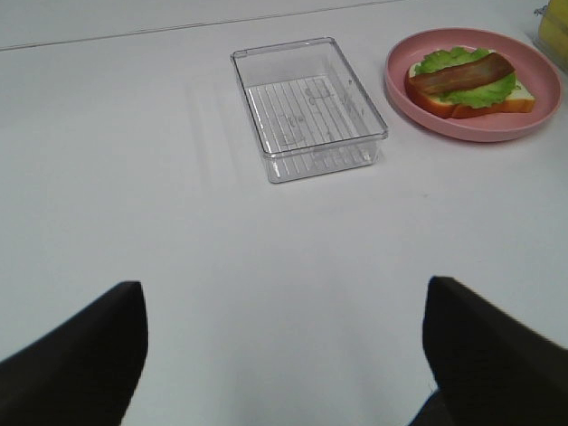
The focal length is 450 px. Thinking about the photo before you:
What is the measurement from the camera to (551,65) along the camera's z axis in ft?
1.801

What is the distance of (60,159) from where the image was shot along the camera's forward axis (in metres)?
0.495

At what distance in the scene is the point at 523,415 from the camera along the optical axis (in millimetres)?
79

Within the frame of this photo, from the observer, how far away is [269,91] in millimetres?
573

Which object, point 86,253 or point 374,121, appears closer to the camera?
point 86,253

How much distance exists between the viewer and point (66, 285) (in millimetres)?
400

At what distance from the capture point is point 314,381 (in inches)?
13.77

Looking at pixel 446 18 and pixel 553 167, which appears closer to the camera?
pixel 553 167

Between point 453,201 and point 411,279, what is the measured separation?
0.109m

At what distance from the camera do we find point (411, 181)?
0.476m

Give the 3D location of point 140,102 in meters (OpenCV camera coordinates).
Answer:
(-0.180, -0.139, 0.557)

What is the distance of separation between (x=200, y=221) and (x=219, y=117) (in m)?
0.158

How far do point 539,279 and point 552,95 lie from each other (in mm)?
254

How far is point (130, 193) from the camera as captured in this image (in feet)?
1.528

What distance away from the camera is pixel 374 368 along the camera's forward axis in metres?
0.355

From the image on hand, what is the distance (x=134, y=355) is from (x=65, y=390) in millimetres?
32

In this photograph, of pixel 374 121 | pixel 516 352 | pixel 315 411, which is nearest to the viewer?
pixel 516 352

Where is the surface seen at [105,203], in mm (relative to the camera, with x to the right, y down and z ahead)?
(-182, -10, 457)

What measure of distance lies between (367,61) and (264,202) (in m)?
0.285

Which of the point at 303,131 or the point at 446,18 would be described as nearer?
the point at 303,131

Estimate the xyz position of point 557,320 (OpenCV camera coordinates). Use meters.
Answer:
(0.228, 0.089, 0.380)

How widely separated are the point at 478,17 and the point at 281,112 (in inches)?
14.90

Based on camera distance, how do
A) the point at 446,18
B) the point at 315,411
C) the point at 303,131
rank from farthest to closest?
the point at 446,18
the point at 303,131
the point at 315,411
